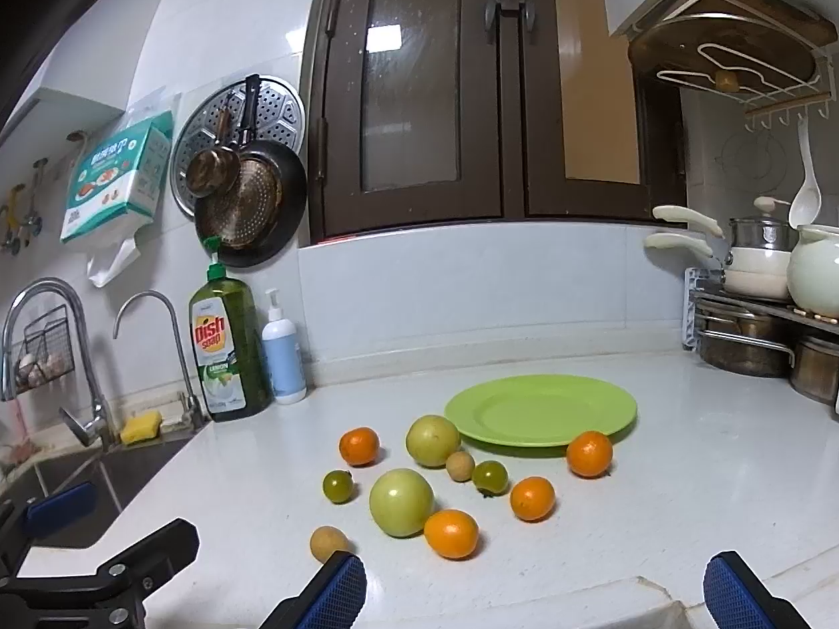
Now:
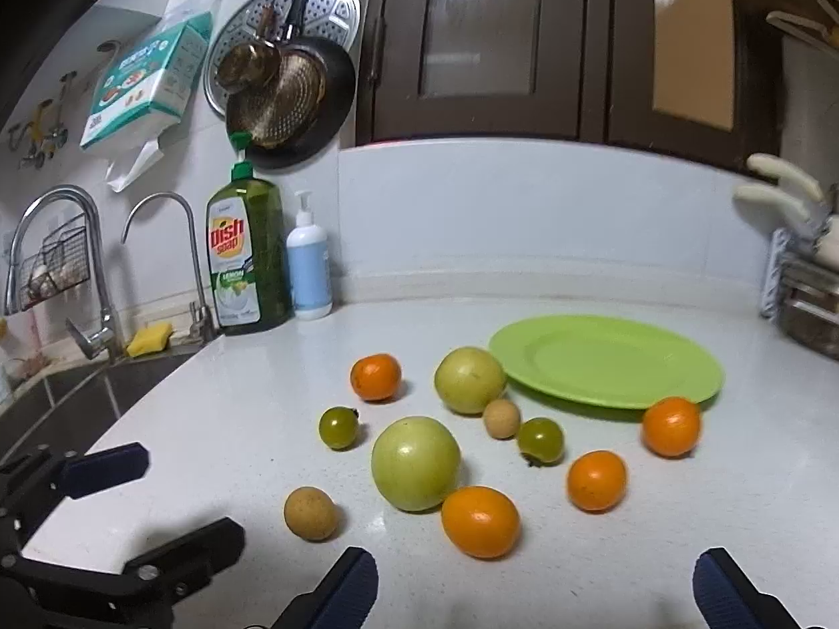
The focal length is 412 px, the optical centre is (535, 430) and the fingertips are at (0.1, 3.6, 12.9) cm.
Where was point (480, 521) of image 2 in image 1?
[451, 531]
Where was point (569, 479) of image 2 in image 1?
[511, 500]
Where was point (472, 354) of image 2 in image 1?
[432, 420]
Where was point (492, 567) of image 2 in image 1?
[462, 565]
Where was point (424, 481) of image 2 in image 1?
[410, 512]
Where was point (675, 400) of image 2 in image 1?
[589, 434]
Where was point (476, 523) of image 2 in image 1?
[448, 533]
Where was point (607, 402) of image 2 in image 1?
[540, 444]
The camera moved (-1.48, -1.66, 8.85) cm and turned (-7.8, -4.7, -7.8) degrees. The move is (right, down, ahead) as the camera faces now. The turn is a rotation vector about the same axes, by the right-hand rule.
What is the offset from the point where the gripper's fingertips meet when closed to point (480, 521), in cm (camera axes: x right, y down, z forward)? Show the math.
Match in image 1: (451, 531)
Lens distortion: small
With the camera's turn undone = (451, 531) rotated by (7.8, 4.7, 7.8) degrees = (478, 463)
Shift in y = 463 - 521 = -58 px
Pixels from centre = 463 - 430 = 33 px
Depth = (focal length × move down - pixels from centre × move ahead) / shift = (412 × (-1.66) - 33 × 8.85) / (-58) = (-683.92 - 292.05) / (-58) = -975.97 / (-58) = 16.8 cm
Right of the camera = (x - centre x) × depth / focal length = (480 - 535) × 16.8 / 412 = -2.2 cm
Down from the camera = (y - centre y) × depth / focal length = (521 - 430) × 16.8 / 412 = 3.7 cm
From the fingertips = (right, down, depth) - fingertips = (-2.2, 3.7, 16.8) - (0.1, 3.6, 12.9) = (-2.3, 0.1, 3.9) cm
Between the fingers? no
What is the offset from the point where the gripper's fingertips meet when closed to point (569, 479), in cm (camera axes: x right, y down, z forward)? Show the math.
Match in image 1: (511, 500)
Lens distortion: small
With the camera's turn undone = (511, 500) rotated by (7.8, 4.7, 7.8) degrees = (540, 442)
Shift in y = 442 - 479 = -37 px
Pixels from centre = 442 - 430 = 12 px
Depth = (focal length × move down - pixels from centre × move ahead) / shift = (412 × (-1.66) - 12 × 8.85) / (-37) = (-683.92 - 106.2) / (-37) = -790.12 / (-37) = 21.4 cm
Right of the camera = (x - centre x) × depth / focal length = (569 - 535) × 21.4 / 412 = 1.8 cm
Down from the camera = (y - centre y) × depth / focal length = (479 - 430) × 21.4 / 412 = 2.5 cm
From the fingertips = (right, down, depth) - fingertips = (1.8, 2.5, 21.4) - (0.1, 3.6, 12.9) = (1.7, -1.1, 8.5) cm
Between the fingers? no
